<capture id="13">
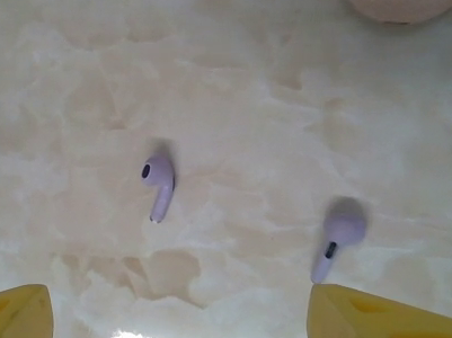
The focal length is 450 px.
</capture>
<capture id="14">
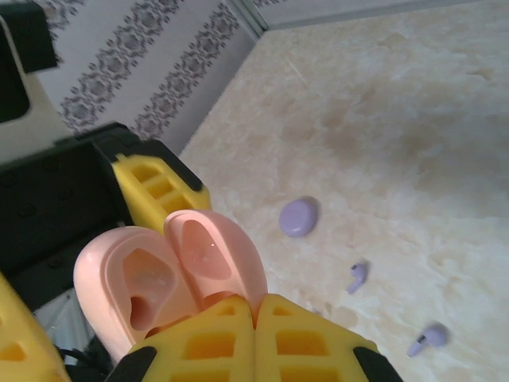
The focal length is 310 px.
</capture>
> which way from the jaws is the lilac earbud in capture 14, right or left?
right
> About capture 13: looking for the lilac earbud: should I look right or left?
left
